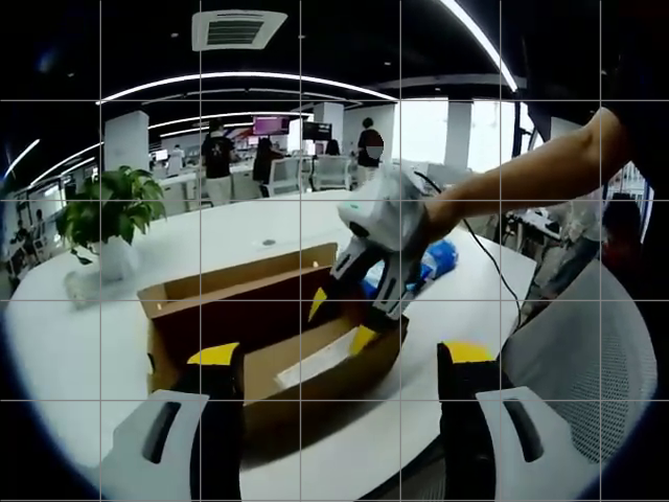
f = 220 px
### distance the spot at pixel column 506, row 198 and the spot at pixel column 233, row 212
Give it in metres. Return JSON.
{"estimate_m": 0.990}

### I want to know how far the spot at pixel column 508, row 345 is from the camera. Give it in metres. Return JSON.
{"estimate_m": 0.277}

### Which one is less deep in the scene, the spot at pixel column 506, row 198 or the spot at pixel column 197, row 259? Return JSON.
{"estimate": "spot at pixel column 506, row 198"}

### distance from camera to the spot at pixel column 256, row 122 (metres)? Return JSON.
{"estimate_m": 2.832}

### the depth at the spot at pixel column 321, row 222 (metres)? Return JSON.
{"estimate_m": 0.798}

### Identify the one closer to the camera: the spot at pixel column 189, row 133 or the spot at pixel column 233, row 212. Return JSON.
{"estimate": "spot at pixel column 233, row 212"}

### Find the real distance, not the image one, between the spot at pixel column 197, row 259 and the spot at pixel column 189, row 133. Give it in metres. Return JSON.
{"estimate_m": 6.793}

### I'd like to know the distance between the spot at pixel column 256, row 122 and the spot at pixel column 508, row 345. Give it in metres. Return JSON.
{"estimate_m": 3.687}

